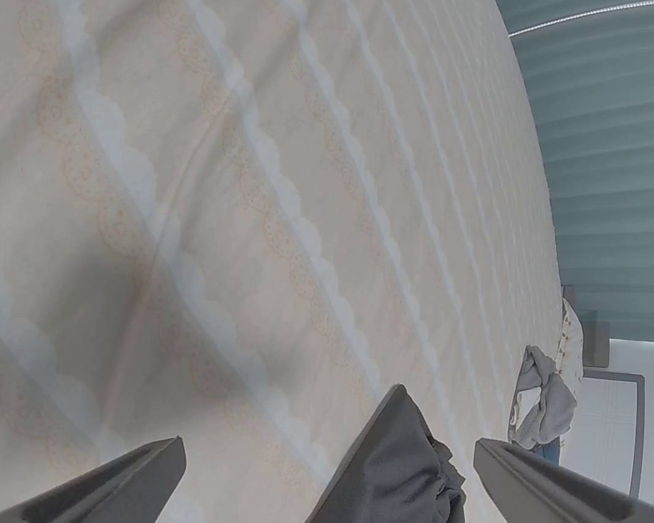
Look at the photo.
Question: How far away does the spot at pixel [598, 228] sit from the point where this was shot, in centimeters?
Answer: Roughly 127.0 centimeters.

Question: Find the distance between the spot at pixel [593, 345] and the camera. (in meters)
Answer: Estimated at 1.421 meters.

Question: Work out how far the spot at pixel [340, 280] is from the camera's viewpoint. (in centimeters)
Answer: It's 21.2 centimeters away.

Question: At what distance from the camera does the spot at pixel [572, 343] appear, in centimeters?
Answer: Roughly 112.2 centimeters from the viewpoint.

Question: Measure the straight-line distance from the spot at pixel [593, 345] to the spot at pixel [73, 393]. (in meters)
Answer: Around 2.129 meters, point to point.

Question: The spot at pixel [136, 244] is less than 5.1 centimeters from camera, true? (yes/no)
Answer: no

